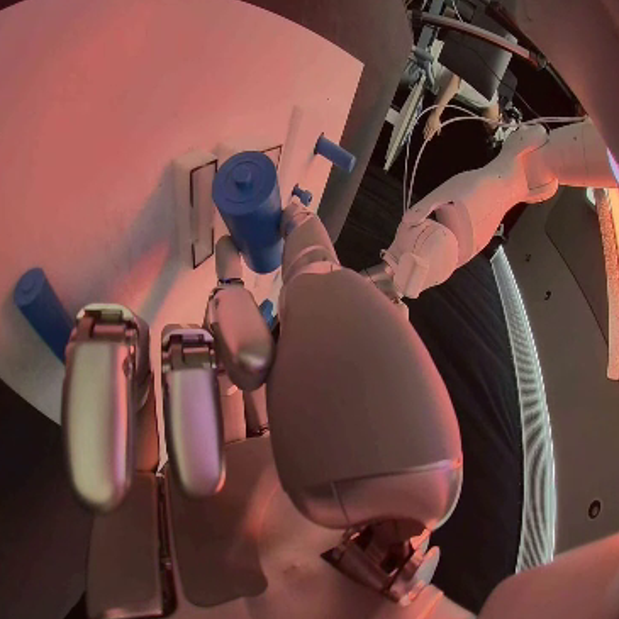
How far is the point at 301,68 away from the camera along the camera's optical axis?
136 millimetres

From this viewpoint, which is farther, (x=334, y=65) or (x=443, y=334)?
(x=443, y=334)

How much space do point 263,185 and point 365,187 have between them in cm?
188.8

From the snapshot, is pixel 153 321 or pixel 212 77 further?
pixel 153 321

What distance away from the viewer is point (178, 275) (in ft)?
0.44

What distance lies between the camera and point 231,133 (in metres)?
0.11

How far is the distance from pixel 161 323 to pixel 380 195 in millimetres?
1986

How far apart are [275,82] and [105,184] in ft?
0.39

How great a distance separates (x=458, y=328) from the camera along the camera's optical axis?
4.730 ft

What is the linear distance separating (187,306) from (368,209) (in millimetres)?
1704

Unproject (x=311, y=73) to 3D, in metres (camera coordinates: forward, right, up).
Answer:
(0.150, 0.006, 0.156)

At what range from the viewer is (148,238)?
0.317 feet

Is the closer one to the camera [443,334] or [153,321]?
[153,321]

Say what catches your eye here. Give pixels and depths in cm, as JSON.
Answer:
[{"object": "blue cylinder", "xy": [251, 209], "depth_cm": 9.7}]

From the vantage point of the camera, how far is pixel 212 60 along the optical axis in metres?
0.08

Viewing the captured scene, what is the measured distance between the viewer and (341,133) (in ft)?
0.93

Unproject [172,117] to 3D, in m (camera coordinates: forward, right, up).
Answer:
(0.076, -0.060, 0.069)

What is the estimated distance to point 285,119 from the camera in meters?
0.15
